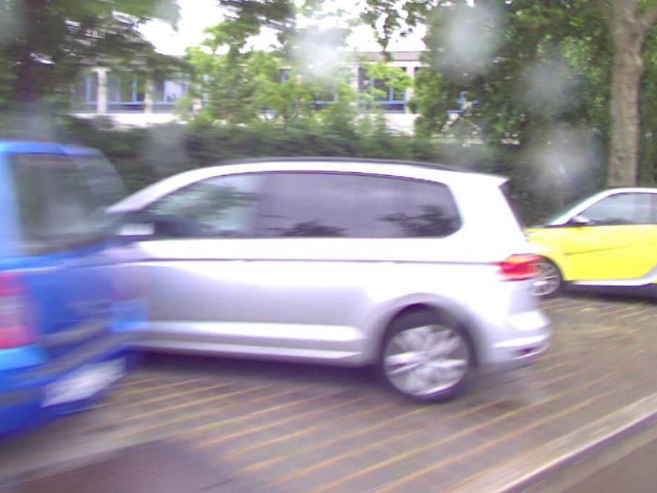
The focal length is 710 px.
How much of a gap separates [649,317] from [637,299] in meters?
0.62

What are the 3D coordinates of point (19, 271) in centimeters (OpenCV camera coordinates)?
(-139, 11, 307)

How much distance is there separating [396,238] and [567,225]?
18.3 feet

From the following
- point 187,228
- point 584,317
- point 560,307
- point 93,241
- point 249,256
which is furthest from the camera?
point 560,307

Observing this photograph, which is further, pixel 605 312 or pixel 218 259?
pixel 605 312

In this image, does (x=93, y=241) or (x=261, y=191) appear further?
(x=261, y=191)

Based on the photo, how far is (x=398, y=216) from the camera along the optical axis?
16.7ft

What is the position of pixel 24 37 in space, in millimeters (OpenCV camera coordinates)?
(-3914, -2582, 8579)

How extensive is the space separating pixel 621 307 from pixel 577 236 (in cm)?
103

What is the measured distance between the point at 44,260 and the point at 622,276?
27.3 feet

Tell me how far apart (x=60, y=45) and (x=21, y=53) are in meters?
0.53

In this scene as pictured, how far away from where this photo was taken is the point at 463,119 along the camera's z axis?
63.8ft

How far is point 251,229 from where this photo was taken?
5.10 meters

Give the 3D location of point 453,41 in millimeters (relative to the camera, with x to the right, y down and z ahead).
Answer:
(3641, -5852, 21235)

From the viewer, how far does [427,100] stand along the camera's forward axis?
65.2 ft

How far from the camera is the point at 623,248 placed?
974 cm

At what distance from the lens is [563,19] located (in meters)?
18.5

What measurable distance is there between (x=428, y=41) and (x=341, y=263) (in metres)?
15.7

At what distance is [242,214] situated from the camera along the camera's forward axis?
5.17 meters

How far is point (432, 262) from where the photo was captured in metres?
5.03

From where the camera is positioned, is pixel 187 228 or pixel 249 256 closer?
pixel 249 256

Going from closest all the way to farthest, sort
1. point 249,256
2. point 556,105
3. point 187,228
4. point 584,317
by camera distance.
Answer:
point 249,256 → point 187,228 → point 584,317 → point 556,105

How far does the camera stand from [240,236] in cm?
507
